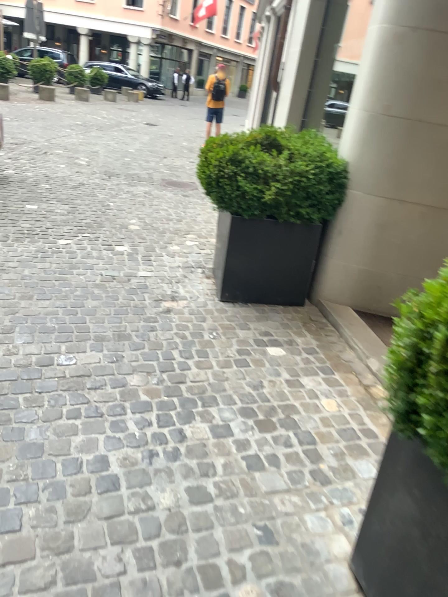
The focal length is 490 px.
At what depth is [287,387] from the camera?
246 cm

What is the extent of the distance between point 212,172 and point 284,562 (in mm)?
2249

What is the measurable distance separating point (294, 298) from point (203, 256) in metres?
1.02

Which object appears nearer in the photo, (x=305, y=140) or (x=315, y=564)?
(x=315, y=564)

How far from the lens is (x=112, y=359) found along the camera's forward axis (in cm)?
249

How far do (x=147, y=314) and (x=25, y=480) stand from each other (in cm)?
140

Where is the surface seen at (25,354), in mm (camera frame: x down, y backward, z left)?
(308, -2430, 972)

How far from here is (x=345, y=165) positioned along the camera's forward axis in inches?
123

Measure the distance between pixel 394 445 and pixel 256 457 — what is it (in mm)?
758

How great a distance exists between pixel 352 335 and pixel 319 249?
67cm

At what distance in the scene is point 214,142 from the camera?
3203 mm

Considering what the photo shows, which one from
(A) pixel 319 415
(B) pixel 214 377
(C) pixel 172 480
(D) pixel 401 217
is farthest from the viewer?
(D) pixel 401 217

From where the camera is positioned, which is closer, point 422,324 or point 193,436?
point 422,324

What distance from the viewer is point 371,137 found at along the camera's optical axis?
3.01 metres

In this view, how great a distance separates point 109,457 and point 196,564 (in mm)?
546

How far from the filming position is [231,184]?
3.04 meters

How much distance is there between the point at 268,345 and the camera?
2.86 m

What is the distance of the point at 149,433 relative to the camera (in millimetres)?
2010

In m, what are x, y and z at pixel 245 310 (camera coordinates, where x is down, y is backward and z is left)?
(0.12, -3.28, -0.14)

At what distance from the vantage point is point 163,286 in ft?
11.2

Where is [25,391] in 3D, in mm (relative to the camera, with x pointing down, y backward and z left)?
(438, -2164, 866)

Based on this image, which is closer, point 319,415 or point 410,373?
point 410,373

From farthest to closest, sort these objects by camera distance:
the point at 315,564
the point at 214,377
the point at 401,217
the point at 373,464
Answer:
1. the point at 401,217
2. the point at 214,377
3. the point at 373,464
4. the point at 315,564
